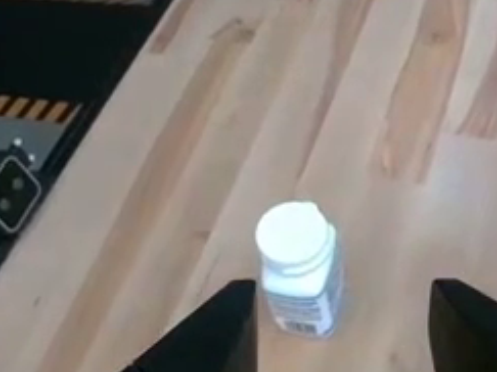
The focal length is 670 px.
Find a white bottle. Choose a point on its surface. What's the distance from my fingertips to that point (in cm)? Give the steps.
Where the fingertips would meet: at (359, 317), depth ≈ 10.9 cm
White bottle: at (293, 229), depth ≈ 35.6 cm
Forward = object depth - fingertip depth = 35.6 - 10.9 = 24.7 cm
Right of the fingertips ≈ -1.1 cm
Down from the fingertips ≈ -0.4 cm
Total distance = √(forward² + right² + down²) = √(24.7² + (-1.1)² + (-0.4)²) = 24.7 cm
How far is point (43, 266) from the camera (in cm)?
47.3
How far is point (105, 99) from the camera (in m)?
0.567
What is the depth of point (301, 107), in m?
0.526
